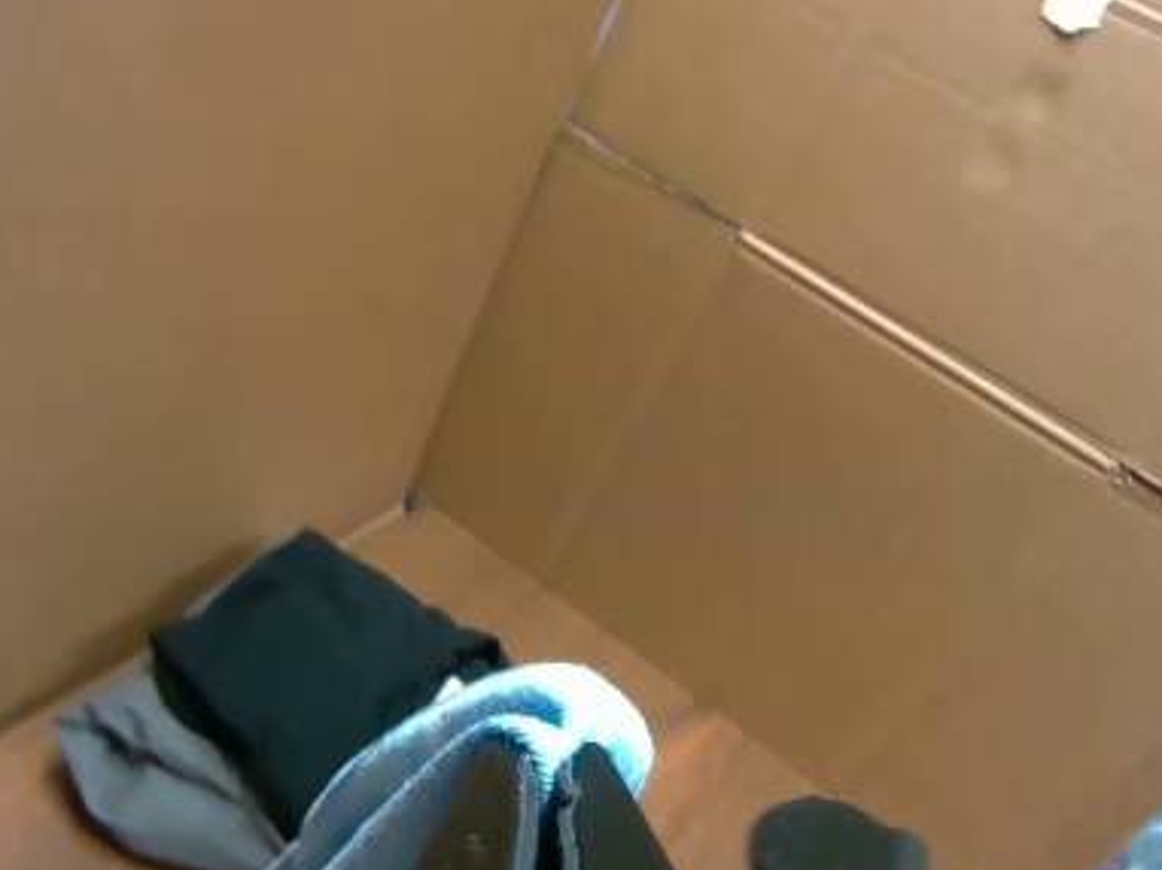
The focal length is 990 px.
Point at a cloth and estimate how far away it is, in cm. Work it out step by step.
Pixel: (314, 655)
Edge pixels: (216, 741), (400, 592)
Span in pixels = √((400 - 216)² + (741 - 592)²) = 237 px
Physical span ≈ 17.7 cm
Distance = focal length · physical span / span in pixels = 990 · 17.7 / 237 = 73.9 cm
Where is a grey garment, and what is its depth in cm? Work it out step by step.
Pixel: (165, 792)
Edge pixels: (111, 839), (215, 745)
Span in pixels = √((215 - 111)² + (839 - 745)²) = 140 px
Physical span ≈ 9.3 cm
Distance = focal length · physical span / span in pixels = 990 · 9.3 / 140 = 65.8 cm
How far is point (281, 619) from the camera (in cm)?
69.9
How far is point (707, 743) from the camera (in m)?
1.009
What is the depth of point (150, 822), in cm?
66.4
